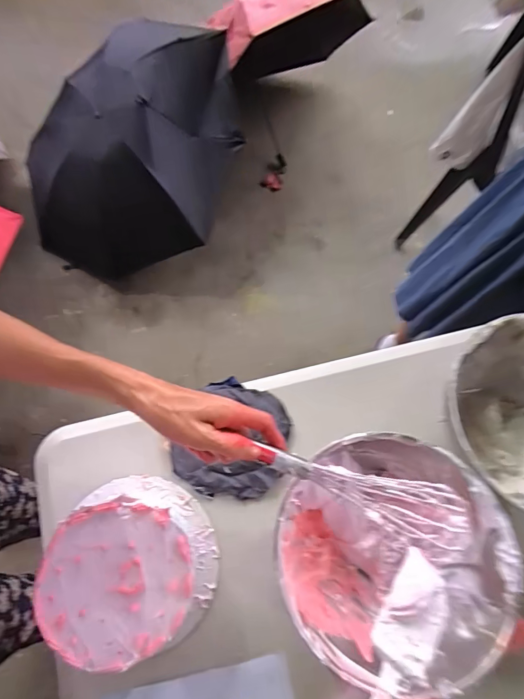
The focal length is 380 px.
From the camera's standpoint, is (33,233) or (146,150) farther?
(33,233)

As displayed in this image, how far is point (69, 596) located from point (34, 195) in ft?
5.070

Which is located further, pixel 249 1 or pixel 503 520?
pixel 249 1

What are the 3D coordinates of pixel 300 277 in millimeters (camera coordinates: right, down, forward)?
(128, -250, 1414)

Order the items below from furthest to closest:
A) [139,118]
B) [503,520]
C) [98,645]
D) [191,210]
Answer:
[191,210] → [139,118] → [503,520] → [98,645]

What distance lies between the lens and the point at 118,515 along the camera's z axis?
357 mm

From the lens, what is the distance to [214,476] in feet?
1.492

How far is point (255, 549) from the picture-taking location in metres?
0.445

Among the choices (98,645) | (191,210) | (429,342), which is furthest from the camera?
(191,210)

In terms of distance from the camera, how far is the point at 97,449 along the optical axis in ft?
1.495

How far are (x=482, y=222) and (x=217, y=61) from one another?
0.947 meters

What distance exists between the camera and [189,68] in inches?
48.56

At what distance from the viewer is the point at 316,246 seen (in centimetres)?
147.1

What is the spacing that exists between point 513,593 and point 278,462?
273mm

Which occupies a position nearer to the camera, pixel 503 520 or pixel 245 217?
pixel 503 520

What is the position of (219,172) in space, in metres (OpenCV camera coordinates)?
(-0.156, -0.598, 1.345)

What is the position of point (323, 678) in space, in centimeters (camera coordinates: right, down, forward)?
(6.5, 35.6, 38.2)

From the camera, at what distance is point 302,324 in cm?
133.0

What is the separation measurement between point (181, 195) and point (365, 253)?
695 mm

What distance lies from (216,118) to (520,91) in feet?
2.560

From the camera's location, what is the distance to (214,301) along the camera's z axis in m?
1.370

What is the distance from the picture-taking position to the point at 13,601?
516 mm

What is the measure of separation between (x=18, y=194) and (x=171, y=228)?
57.6cm
